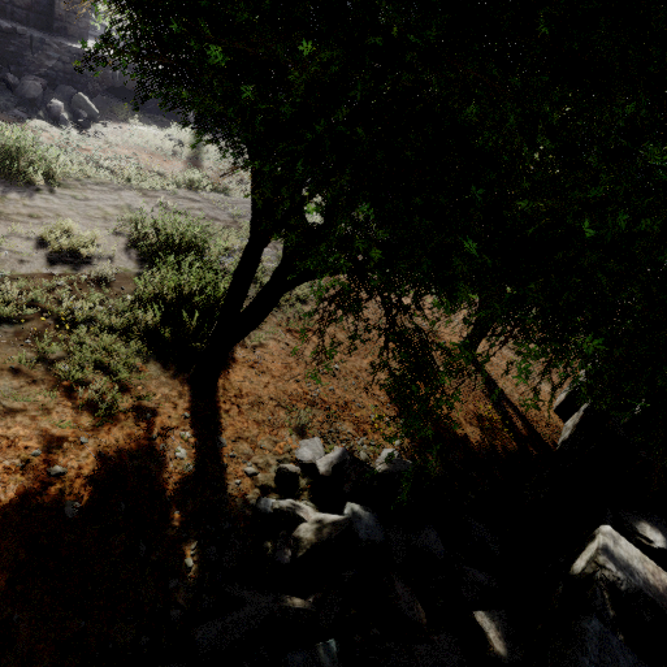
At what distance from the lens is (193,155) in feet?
42.3

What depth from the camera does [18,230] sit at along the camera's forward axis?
5866 millimetres

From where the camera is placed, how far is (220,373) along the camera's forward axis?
5.66 m

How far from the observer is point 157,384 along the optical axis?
4980 millimetres

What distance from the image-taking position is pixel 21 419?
3822 mm

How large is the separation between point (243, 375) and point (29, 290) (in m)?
3.06

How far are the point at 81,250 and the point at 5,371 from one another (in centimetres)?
265

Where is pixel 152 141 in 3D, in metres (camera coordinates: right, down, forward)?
(-5.67, -6.01, 12.19)

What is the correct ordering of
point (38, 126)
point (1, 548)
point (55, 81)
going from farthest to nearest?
point (55, 81)
point (38, 126)
point (1, 548)

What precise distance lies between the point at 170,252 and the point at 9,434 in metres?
4.05

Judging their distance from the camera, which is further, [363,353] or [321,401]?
[363,353]

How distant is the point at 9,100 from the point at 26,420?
10665mm

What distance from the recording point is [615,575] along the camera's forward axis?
3566 mm

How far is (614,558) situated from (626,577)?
0.49 feet

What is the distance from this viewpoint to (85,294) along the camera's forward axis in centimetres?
558

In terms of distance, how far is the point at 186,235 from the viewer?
7002 mm

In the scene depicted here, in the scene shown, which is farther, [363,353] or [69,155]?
[69,155]

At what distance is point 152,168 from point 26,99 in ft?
11.9

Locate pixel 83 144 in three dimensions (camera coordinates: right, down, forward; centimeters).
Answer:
(-645, -485, 991)

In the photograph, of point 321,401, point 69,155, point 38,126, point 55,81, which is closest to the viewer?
point 321,401

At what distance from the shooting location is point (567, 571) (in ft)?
13.2

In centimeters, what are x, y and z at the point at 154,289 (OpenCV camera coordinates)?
(-292, -71, 649)

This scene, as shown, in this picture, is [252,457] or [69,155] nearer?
[252,457]
